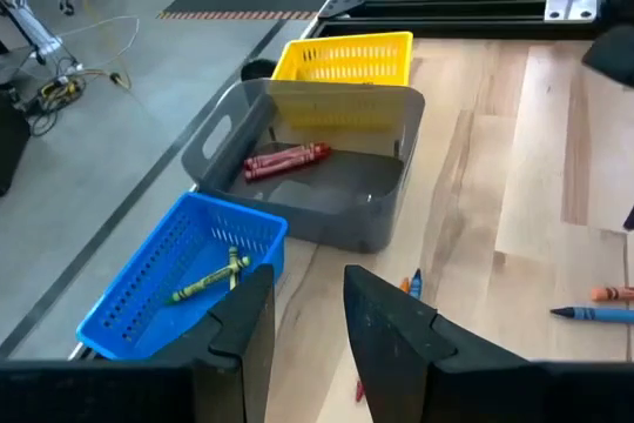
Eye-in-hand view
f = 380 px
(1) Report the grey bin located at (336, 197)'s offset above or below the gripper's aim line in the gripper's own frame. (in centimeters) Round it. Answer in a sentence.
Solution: For the arm to point straight at the grey bin located at (336, 197), its up/down shift in the end effector's frame is 6cm down.
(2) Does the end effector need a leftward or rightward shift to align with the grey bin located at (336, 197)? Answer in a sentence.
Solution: From the hand's current position, the grey bin located at (336, 197) is to the right.
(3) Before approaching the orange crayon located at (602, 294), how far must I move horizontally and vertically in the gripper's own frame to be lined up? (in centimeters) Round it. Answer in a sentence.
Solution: The in-plane displacement from the gripper axis to the orange crayon located at (602, 294) amounts to 22cm to the right and 9cm down.
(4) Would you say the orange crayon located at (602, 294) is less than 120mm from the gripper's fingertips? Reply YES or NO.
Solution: NO.
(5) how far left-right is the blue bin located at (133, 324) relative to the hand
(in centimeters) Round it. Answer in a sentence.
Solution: The lateral offset of the blue bin located at (133, 324) from the gripper fingertips is 13cm to the left.
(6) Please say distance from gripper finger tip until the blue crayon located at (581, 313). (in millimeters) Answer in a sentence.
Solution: The separation between the fingertips and the blue crayon located at (581, 313) measures 260mm.
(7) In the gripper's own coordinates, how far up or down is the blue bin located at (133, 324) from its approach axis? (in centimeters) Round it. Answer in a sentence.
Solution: For the arm to point straight at the blue bin located at (133, 324), its up/down shift in gripper coordinates is 14cm down.
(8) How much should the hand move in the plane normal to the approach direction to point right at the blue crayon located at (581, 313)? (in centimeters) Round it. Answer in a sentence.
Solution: To center the blue crayon located at (581, 313) on the tool axis, the gripper moves 20cm to the right and 10cm down.
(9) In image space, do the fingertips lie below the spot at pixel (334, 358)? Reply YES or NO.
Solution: NO.
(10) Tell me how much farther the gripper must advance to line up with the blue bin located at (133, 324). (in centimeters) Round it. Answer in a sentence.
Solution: The remaining forward travel before the fingers are even with the blue bin located at (133, 324) is 18cm.
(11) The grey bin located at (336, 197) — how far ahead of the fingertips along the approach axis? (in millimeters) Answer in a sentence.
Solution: Along where the gripper points, the separation between its tips and the grey bin located at (336, 197) is 268mm.
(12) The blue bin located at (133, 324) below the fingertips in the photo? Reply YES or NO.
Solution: YES.
